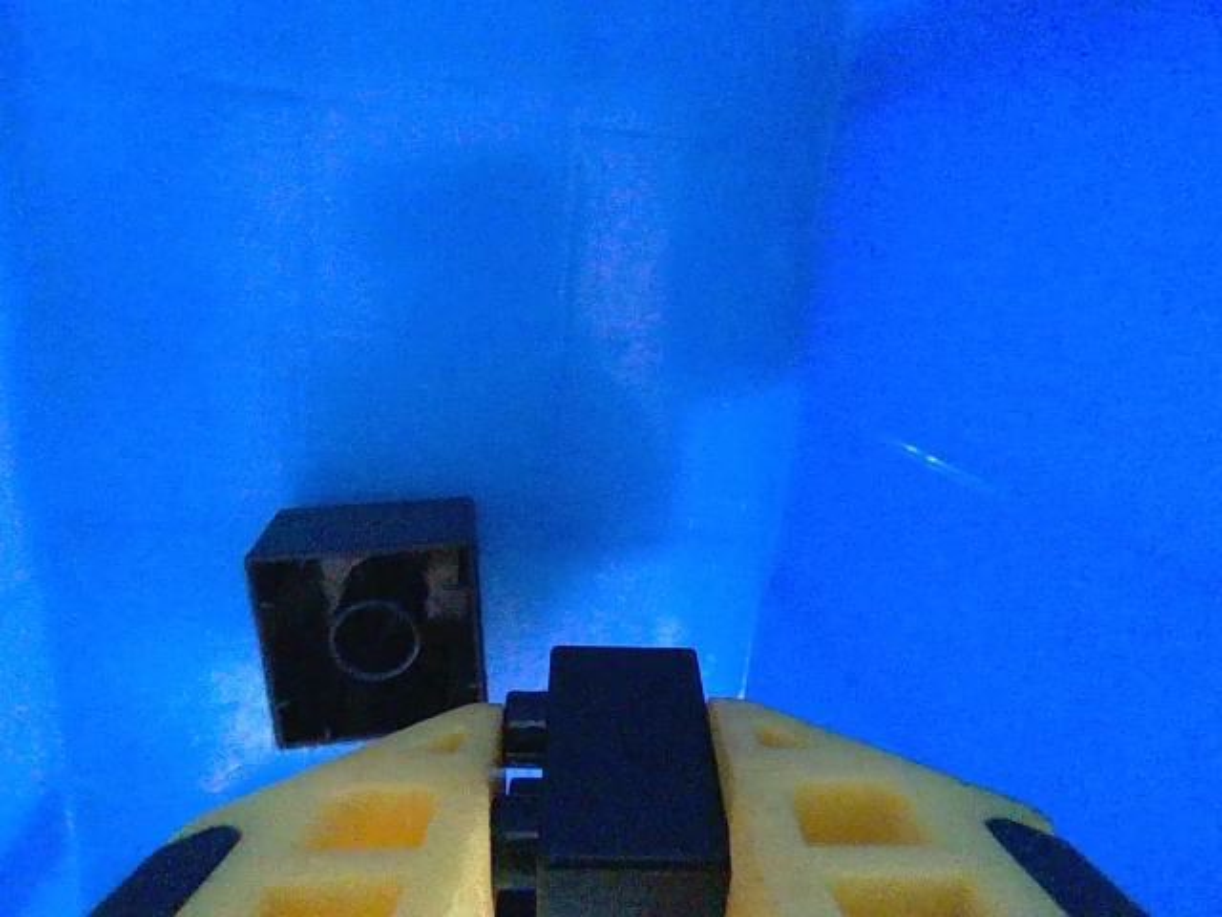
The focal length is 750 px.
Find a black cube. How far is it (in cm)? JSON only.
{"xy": [367, 621], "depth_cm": 11.3}
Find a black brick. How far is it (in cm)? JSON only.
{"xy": [621, 736], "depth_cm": 8.4}
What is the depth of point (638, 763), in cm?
8.1
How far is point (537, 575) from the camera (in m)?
0.134
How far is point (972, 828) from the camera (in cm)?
6.1
